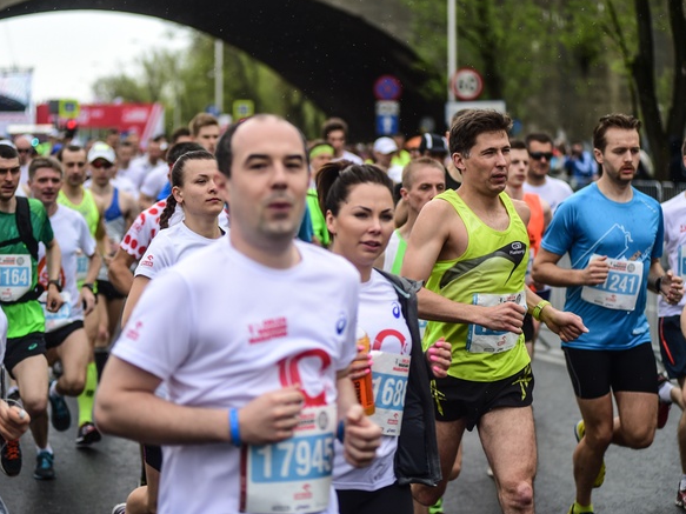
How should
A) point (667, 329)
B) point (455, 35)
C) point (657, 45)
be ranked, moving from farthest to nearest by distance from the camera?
1. point (657, 45)
2. point (455, 35)
3. point (667, 329)

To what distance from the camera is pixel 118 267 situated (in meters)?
7.46

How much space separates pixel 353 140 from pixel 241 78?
2305cm

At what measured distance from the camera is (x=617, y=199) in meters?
7.22

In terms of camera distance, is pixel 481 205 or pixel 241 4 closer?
pixel 481 205

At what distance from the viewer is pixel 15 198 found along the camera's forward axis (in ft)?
27.4

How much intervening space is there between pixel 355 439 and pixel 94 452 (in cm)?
634

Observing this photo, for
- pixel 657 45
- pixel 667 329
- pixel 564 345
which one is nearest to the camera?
pixel 564 345

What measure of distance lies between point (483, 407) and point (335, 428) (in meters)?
2.53

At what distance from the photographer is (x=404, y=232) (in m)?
8.23

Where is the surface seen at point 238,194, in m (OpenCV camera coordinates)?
(-0.26, -0.16, 3.41)

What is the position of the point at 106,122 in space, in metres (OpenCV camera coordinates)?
(-10.51, -5.96, 60.59)

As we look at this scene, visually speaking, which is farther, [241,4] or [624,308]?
[241,4]

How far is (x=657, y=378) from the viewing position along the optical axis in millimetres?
7079

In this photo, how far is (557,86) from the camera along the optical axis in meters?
36.7

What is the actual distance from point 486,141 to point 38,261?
3653 millimetres

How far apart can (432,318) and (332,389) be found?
7.55ft

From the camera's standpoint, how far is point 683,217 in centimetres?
879

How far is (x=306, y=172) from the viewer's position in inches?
138

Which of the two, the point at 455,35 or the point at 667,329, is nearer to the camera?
the point at 667,329

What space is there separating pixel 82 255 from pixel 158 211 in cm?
338

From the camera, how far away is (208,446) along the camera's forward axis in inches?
138

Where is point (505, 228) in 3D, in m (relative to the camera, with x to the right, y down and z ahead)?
(0.73, -0.13, 6.16)
